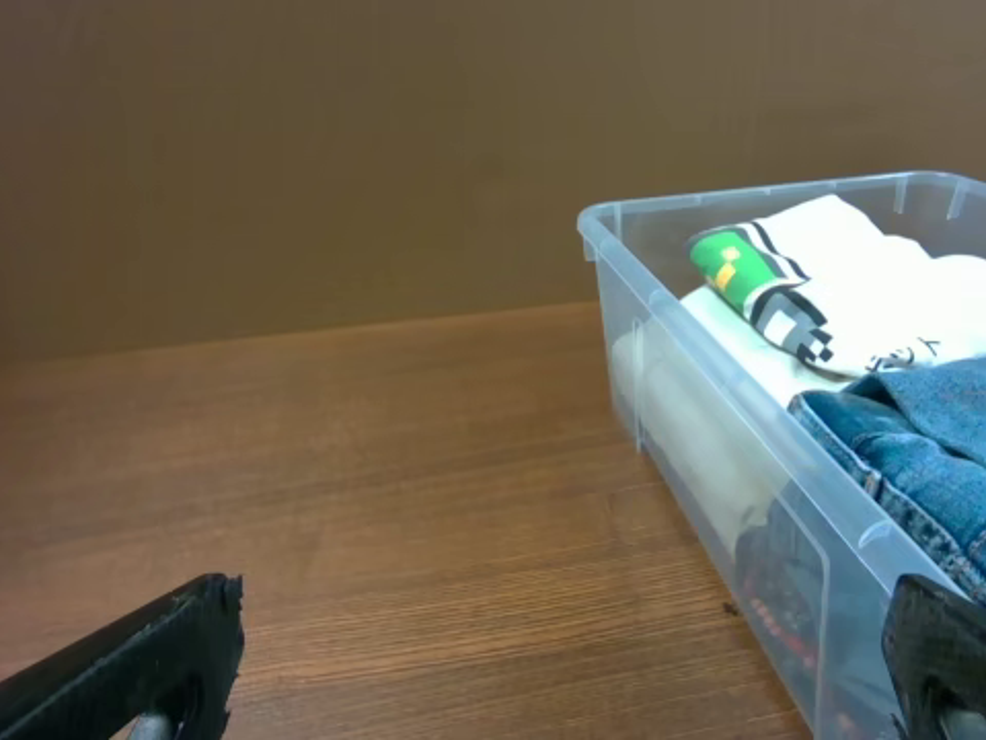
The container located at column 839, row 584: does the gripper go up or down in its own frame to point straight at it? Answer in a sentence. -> You'd move down.
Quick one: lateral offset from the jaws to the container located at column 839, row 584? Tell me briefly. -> 7.6 centimeters to the right.
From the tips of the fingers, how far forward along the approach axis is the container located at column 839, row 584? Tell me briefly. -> Still 7.1 centimeters.
